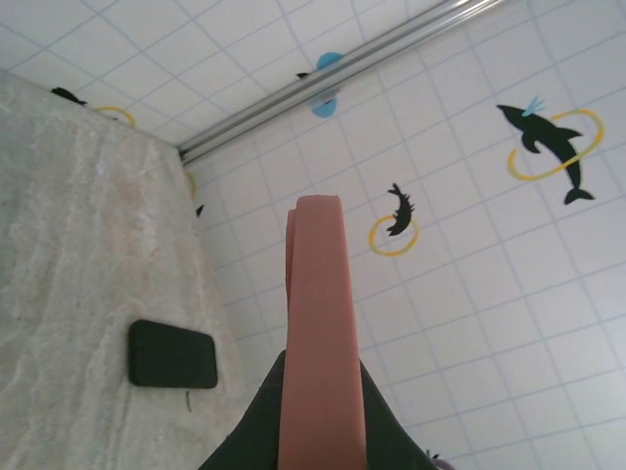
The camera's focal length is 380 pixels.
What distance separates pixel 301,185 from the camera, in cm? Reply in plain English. From the viewpoint of this photo, pixel 301,185 is 67.8 centimetres away.
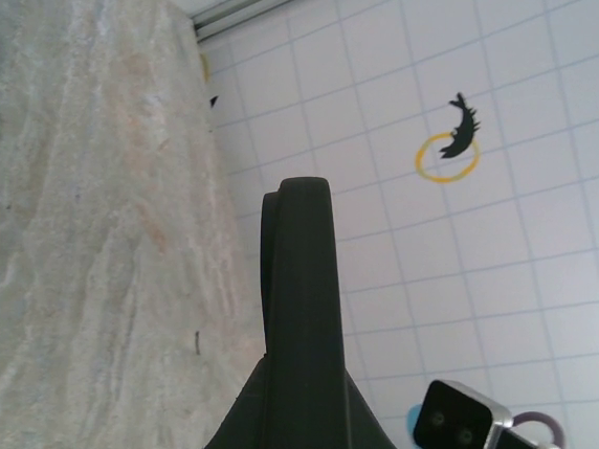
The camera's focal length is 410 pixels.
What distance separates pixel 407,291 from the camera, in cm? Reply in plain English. From the viewpoint of this photo, pixel 407,291 is 58.5 centimetres away.
